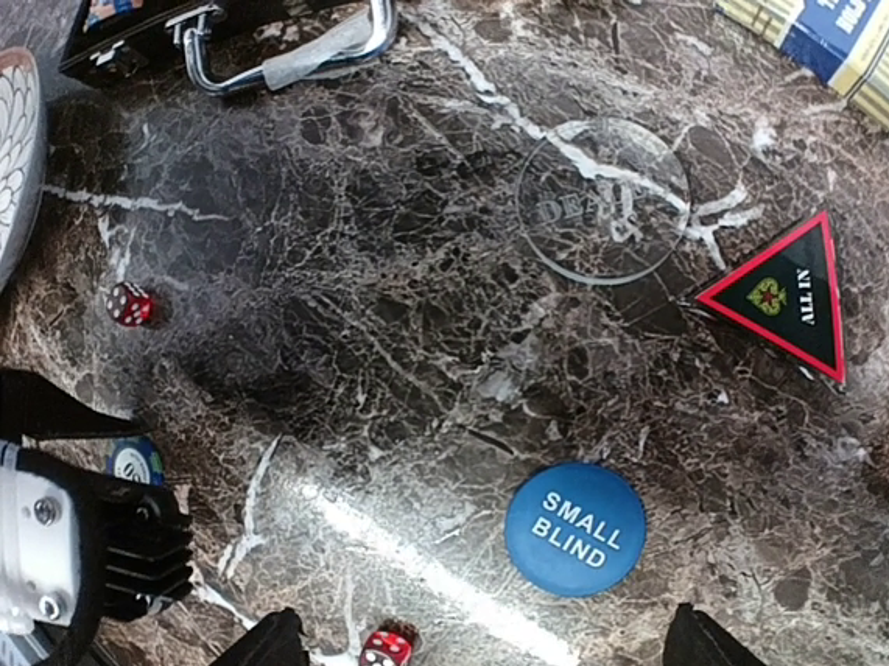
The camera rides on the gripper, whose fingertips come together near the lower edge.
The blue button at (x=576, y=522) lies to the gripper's right.
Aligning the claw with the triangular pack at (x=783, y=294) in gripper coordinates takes 9.9 centimeters right and 4.3 centimeters up.
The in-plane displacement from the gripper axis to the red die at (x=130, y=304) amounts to 15.7 centimeters left and 2.9 centimeters up.
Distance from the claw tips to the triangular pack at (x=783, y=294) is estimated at 14.2 centimeters.
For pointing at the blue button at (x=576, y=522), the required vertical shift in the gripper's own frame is down.
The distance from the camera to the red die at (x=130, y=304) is 20.0 centimeters.
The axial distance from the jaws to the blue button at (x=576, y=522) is 7.5 centimeters.
